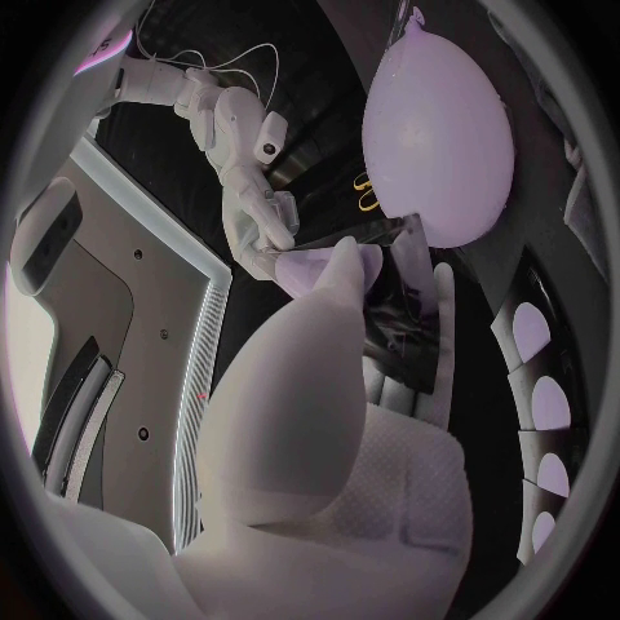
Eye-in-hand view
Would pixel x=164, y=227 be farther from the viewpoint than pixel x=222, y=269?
nope
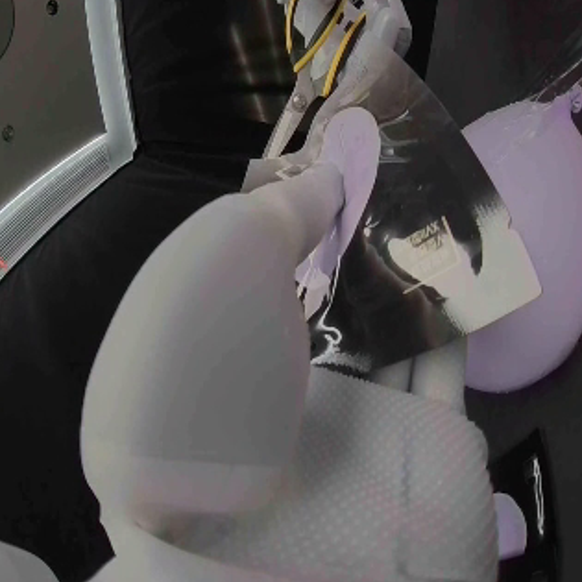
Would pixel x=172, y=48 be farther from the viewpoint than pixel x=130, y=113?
nope
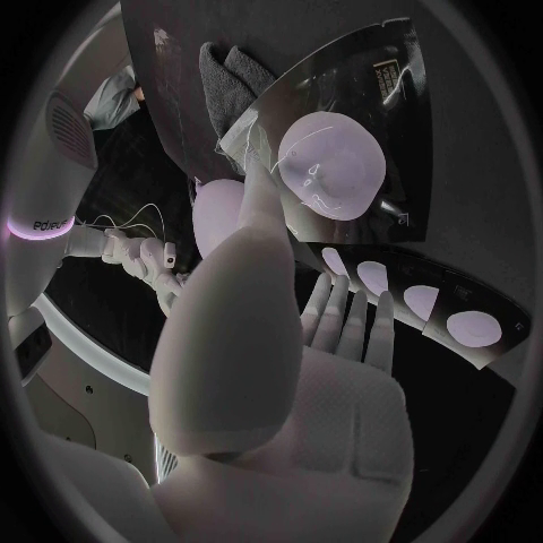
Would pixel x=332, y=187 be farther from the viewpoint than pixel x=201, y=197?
nope
